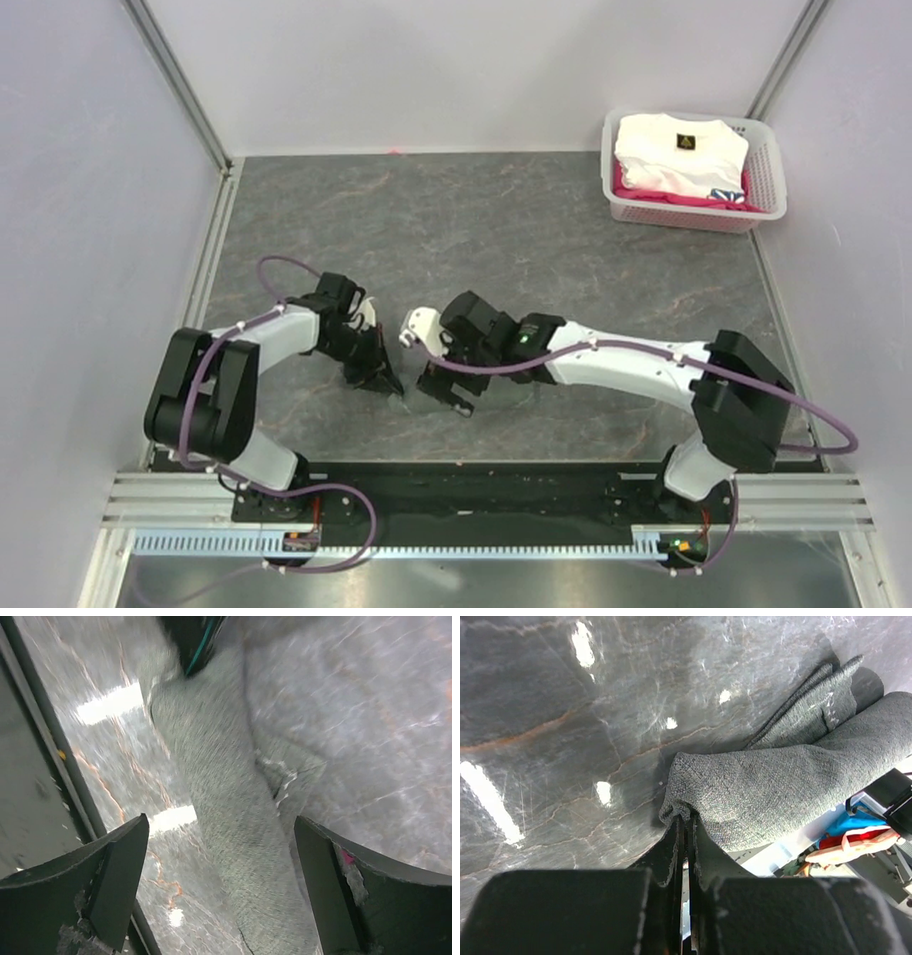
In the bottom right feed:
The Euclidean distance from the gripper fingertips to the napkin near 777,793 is 5.2cm.
